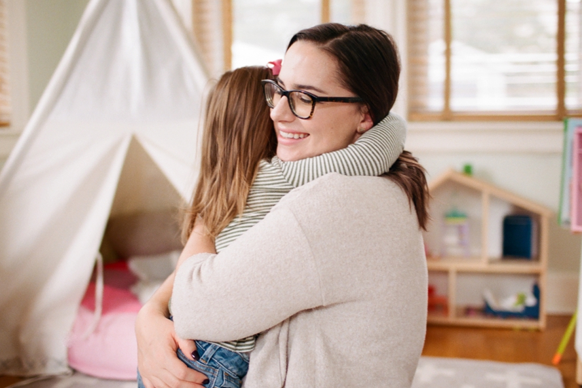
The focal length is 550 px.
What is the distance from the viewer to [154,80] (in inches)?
80.5

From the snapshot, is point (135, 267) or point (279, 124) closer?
point (279, 124)

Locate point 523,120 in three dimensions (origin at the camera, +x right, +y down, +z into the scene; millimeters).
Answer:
(1196, -375, 2800)

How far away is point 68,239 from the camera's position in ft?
6.82

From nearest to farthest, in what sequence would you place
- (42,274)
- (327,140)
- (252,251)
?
(252,251) → (327,140) → (42,274)

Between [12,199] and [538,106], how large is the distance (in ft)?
8.04

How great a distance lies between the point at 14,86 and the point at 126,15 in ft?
3.32

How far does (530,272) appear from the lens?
2649 millimetres

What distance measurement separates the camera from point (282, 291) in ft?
2.68

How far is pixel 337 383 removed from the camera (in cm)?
90

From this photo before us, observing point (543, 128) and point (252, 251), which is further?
point (543, 128)

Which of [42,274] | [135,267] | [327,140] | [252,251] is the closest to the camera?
[252,251]

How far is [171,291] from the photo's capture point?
3.84 feet

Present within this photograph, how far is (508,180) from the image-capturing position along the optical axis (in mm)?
2831

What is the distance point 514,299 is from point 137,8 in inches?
85.0

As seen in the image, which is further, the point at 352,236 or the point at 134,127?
the point at 134,127

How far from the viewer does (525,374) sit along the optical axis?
7.00 ft

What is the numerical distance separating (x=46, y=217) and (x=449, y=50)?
2058 mm

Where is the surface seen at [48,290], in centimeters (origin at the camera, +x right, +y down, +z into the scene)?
(-90, 36, 207)

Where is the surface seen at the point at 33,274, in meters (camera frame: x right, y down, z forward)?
(-0.95, 0.30, 2.06)

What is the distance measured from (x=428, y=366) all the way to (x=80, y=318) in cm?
141

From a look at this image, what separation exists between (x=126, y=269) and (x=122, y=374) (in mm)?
682

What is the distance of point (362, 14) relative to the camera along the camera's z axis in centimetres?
294
